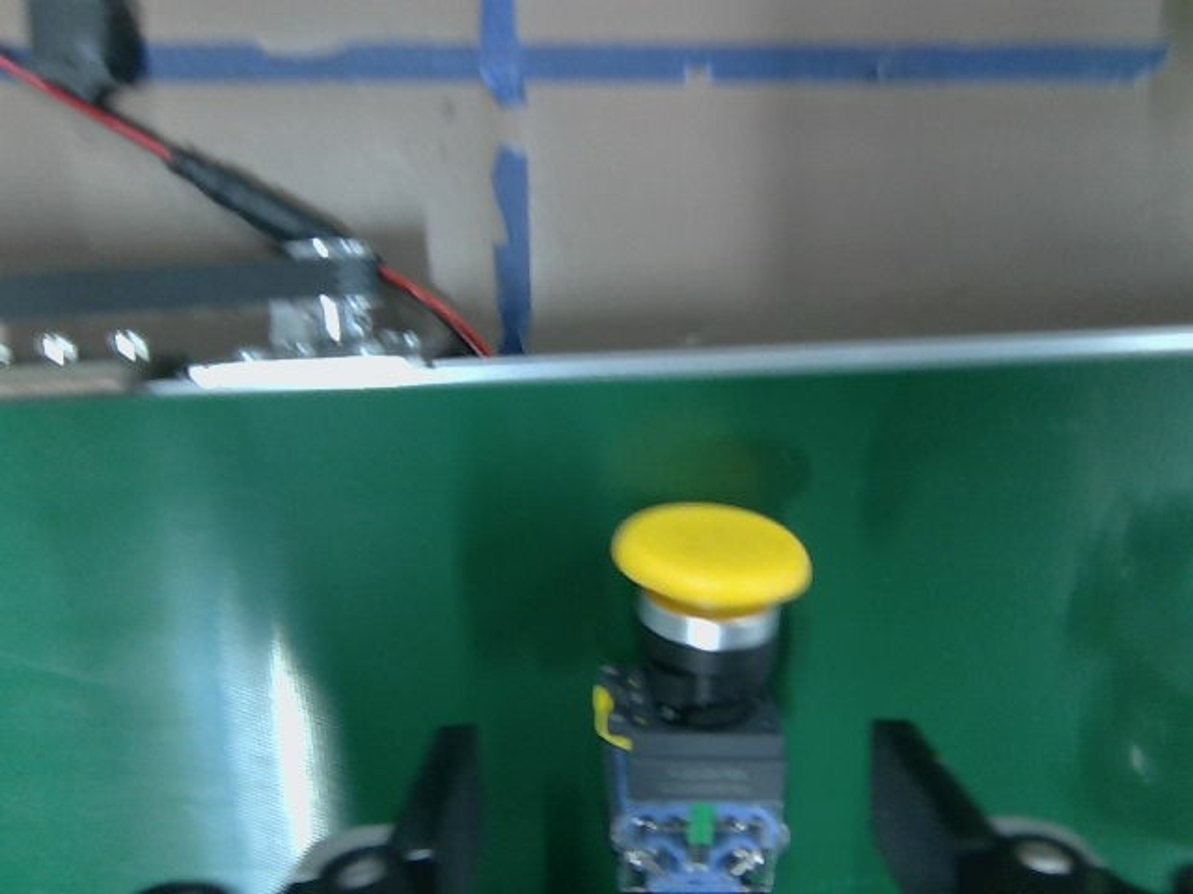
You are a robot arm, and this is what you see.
Prompt: How long is the yellow-capped button located at <714, 559> in centimetres? Tell me briefly.
Response: Roughly 4.1 cm at its longest.

Prompt: how wide the yellow-capped button located at <714, 559> is in centimetres? Tell me briefly.
Response: I'd put it at 2.4 cm.

